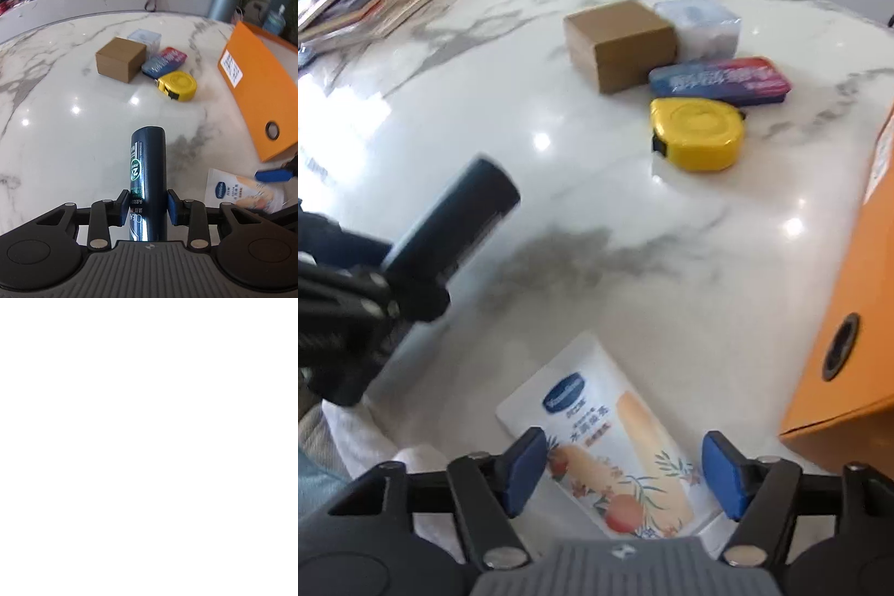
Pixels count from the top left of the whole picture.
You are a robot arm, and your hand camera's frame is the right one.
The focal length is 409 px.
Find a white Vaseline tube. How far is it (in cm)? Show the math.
Location: (604, 439)
Edge pixels: (570, 491), (657, 418)
Apparent span = sqrt((657 - 570)^2 + (491 - 418)^2) = 114 px
Physical span ≈ 4.6 cm
Depth = focal length * physical span / apparent span = 409 * 4.6 / 114 = 16.5 cm
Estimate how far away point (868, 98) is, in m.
0.219
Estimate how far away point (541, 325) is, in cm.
18.4
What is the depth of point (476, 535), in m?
0.062
